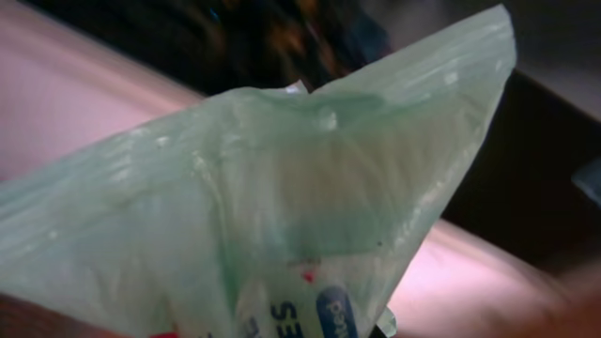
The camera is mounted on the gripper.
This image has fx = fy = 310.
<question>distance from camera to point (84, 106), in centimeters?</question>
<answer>38.7 centimeters.</answer>
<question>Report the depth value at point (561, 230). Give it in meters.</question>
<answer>0.744 meters.</answer>
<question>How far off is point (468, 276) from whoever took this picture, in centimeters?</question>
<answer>77.7 centimeters.</answer>
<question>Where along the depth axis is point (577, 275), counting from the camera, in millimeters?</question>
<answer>852 millimeters.</answer>
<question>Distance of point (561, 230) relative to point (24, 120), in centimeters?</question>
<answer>108.0 centimeters.</answer>
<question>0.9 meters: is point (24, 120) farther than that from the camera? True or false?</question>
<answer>False.</answer>
